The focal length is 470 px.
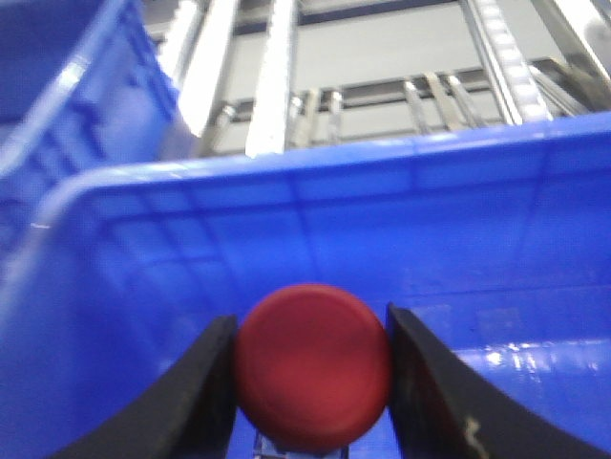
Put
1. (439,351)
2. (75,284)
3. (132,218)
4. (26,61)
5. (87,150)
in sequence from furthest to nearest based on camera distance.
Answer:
(26,61), (87,150), (132,218), (75,284), (439,351)

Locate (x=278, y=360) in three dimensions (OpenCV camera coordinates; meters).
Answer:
(-0.006, 0.033, 0.109)

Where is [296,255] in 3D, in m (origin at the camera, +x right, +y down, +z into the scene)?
(-0.004, 0.026, 0.330)

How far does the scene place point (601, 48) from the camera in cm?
50.7

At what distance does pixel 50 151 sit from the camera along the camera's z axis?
0.357 meters

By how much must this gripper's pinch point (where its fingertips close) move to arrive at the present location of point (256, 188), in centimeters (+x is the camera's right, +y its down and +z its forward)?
(-3.1, -5.0, 16.5)

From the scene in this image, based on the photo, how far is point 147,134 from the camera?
520 millimetres

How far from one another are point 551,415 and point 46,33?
63.8 cm

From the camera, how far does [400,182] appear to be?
0.901 ft

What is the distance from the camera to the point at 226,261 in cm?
33.8

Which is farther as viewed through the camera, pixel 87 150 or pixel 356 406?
pixel 87 150

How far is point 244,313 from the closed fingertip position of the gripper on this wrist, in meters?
0.284

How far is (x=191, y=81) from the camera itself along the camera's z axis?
646 millimetres

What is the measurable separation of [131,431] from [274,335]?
4.7 cm

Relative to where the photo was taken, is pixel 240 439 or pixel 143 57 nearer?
pixel 240 439

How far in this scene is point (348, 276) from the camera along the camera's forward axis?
34.8 centimetres

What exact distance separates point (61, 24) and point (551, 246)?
567mm

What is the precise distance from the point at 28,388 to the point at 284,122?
0.397 metres

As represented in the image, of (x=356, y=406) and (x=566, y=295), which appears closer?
(x=356, y=406)

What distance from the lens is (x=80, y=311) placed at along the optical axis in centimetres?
28.5

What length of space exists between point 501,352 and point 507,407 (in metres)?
0.296

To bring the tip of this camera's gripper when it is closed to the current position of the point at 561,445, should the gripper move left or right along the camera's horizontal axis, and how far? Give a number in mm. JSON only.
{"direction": "right", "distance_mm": 31}

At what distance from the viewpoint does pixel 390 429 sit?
1.064 feet

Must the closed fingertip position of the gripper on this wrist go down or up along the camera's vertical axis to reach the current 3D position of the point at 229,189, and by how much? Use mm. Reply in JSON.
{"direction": "up", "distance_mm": 49}

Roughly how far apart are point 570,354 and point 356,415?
0.290 meters

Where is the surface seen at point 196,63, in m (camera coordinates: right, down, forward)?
(-0.153, -0.223, 0.681)

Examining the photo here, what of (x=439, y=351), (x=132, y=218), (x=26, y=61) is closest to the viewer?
(x=439, y=351)
